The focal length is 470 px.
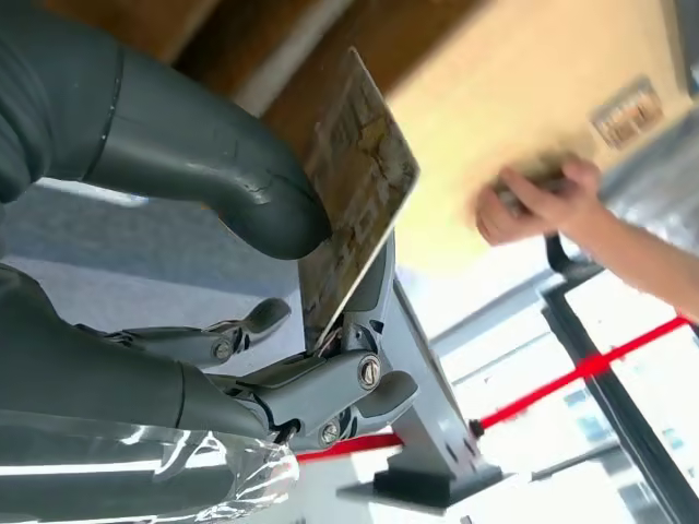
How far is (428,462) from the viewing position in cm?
121.8

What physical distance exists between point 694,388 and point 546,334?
1.001 m

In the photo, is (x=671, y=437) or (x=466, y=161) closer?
(x=466, y=161)

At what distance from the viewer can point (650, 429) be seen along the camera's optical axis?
324.5cm

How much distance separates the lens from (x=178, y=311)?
2.028 metres

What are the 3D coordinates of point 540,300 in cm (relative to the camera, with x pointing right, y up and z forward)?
(152.8, -31.2, 382.7)

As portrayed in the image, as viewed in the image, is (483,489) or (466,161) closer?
(466,161)

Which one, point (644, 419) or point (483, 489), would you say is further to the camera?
point (644, 419)

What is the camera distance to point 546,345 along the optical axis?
12.618 ft

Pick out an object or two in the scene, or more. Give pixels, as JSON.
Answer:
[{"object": "room key", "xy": [357, 185]}]

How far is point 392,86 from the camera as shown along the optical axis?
1.176ft

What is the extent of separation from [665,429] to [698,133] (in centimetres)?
324.8

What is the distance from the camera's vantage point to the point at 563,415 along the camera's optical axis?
12.341ft

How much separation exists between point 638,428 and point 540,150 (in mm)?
3557

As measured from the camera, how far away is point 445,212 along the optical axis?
0.532 metres

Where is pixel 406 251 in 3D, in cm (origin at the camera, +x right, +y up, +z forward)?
(6.9, 1.2, 57.0)

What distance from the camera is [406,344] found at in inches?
58.12

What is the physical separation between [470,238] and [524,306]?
340.9 cm
